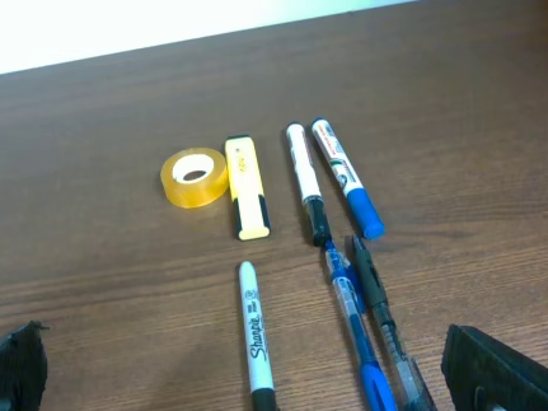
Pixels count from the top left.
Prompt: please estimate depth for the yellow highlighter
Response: About 13.8 inches.

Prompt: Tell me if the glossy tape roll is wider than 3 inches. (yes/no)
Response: No.

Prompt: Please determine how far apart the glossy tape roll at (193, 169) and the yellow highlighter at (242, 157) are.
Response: About 1.7 inches.

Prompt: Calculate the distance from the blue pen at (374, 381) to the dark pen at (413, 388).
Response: About 0.8 inches.

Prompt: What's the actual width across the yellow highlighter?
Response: About 1.0 inches.

